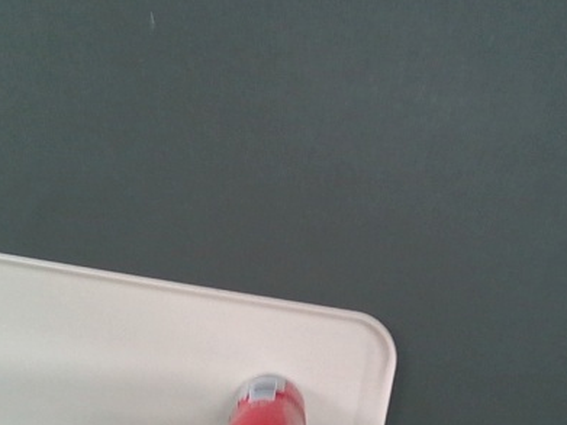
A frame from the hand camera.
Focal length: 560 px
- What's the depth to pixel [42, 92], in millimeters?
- 373 millimeters
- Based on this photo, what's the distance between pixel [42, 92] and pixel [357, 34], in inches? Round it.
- 8 inches
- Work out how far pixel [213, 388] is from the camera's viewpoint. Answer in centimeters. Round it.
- 37 centimeters
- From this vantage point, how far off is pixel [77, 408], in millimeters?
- 372 millimeters
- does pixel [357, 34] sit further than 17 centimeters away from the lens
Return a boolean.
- True
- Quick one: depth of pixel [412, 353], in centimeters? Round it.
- 38 centimeters
